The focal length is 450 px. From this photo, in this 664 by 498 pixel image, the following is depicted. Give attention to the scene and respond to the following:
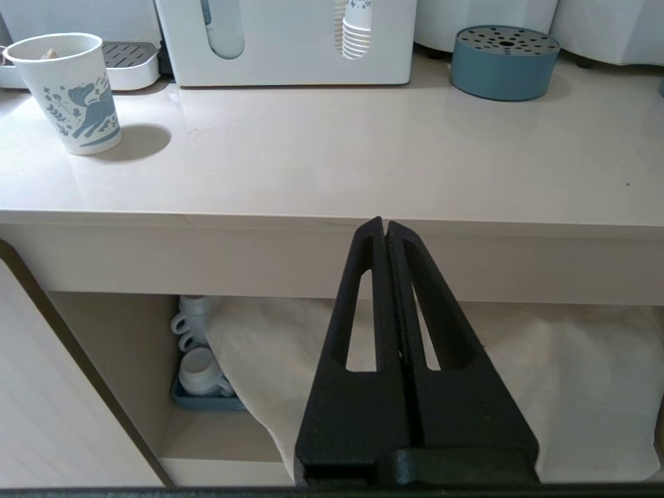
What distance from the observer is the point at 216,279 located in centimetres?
40.5

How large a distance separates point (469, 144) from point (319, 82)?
19.8 centimetres

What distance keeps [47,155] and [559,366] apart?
26.07 inches

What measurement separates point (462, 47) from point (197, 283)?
0.385 m

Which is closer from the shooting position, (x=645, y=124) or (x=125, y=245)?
(x=125, y=245)

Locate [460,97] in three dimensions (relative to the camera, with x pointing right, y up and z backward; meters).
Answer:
(0.147, 0.173, -0.510)

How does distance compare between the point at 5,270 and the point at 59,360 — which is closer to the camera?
the point at 5,270

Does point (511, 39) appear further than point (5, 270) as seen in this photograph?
Yes

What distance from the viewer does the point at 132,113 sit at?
0.488 metres

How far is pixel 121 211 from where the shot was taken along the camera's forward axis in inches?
14.07

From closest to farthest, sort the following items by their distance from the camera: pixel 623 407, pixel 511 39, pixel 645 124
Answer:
1. pixel 645 124
2. pixel 511 39
3. pixel 623 407

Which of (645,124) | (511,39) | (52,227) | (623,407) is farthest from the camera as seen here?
(623,407)

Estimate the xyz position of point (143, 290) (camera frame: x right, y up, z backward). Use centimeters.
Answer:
(-17.5, -3.9, -42.3)

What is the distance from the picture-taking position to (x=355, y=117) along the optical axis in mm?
476

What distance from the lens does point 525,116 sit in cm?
47.6

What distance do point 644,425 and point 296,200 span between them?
26.06 inches

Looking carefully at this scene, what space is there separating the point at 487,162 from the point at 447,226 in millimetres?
100

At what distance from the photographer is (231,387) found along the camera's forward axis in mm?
728

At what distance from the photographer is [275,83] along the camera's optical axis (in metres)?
0.528

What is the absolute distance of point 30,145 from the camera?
1.442ft

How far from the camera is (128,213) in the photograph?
35.7 cm

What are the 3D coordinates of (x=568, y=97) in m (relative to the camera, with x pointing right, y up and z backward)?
(0.272, 0.174, -0.509)

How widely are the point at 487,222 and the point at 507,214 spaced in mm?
20
